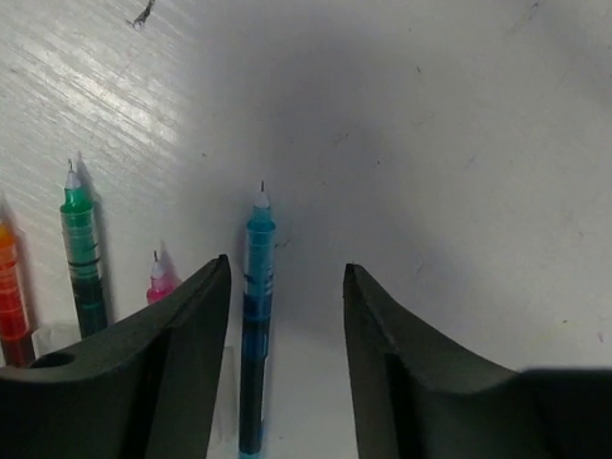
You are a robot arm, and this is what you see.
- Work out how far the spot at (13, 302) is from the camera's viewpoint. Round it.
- around 0.16 metres
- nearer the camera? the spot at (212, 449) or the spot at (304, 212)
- the spot at (304, 212)
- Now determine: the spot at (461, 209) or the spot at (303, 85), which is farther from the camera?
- the spot at (461, 209)
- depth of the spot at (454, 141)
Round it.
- around 0.15 metres
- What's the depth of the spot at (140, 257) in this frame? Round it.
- around 0.16 metres
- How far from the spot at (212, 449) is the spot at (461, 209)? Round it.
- around 0.14 metres
